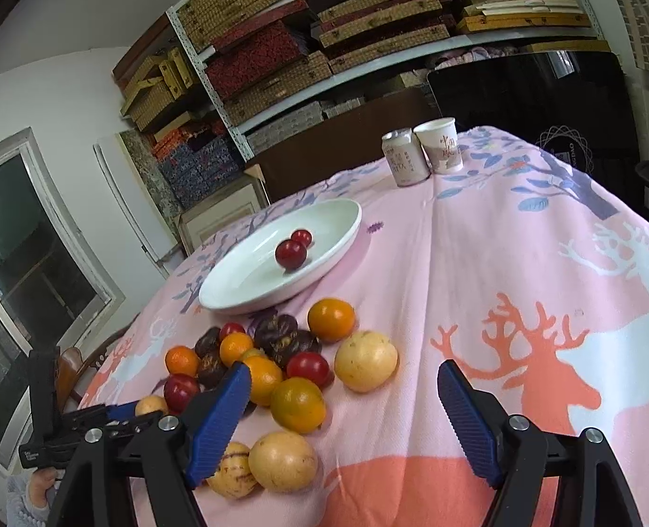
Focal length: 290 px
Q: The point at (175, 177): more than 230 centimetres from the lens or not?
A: no
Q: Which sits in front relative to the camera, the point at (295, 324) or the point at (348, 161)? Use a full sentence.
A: Of the point at (295, 324) and the point at (348, 161), the camera is closer to the point at (295, 324).
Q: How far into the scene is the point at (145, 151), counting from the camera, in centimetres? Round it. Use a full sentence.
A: Looking through the camera, the point at (145, 151) is about 147 centimetres away.
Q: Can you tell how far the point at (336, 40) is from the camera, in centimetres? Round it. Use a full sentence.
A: The estimated depth of the point at (336, 40) from the camera is 95 centimetres.
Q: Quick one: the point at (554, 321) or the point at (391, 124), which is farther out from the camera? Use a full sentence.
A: Comparing how far the point at (391, 124) and the point at (554, 321) are from the camera, the farther is the point at (391, 124).
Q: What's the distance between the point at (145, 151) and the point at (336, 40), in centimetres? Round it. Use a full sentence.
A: The direct distance between the point at (145, 151) and the point at (336, 40) works out to 129 centimetres.
